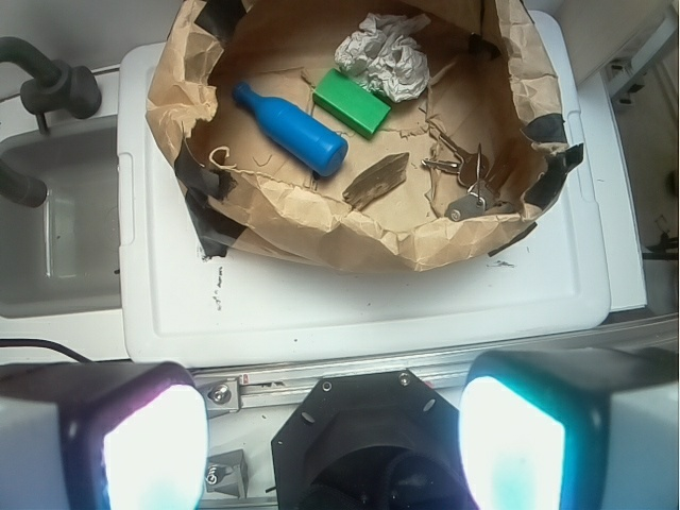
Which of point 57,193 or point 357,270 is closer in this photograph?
point 357,270

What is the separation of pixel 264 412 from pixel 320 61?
1.035ft

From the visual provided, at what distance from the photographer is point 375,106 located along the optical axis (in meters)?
0.30

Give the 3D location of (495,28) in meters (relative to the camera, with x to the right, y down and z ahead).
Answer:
(0.111, -0.149, 0.212)

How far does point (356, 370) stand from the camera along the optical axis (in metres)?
0.29

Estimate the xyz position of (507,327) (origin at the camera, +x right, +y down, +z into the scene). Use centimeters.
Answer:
(15.5, 5.7, 29.0)

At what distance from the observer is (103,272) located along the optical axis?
1.004 ft

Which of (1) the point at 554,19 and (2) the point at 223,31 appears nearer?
(2) the point at 223,31

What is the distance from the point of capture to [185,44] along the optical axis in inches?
8.14

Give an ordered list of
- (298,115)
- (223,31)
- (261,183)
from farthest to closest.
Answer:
(298,115)
(223,31)
(261,183)

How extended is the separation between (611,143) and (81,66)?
0.50 metres

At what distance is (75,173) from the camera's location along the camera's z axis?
0.31 m

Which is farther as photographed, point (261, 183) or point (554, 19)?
point (554, 19)

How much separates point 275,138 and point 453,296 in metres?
0.20

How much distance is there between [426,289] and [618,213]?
19.1 cm

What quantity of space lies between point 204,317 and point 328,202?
0.568 feet

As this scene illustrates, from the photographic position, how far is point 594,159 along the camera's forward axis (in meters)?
0.30

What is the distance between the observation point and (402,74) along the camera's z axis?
285mm

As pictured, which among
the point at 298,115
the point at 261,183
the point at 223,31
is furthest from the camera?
the point at 298,115

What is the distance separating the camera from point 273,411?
0.955 ft

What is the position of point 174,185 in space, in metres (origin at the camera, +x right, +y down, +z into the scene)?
(-0.131, -0.066, 0.307)

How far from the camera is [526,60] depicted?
0.643ft

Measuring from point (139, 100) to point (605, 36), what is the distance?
394 mm
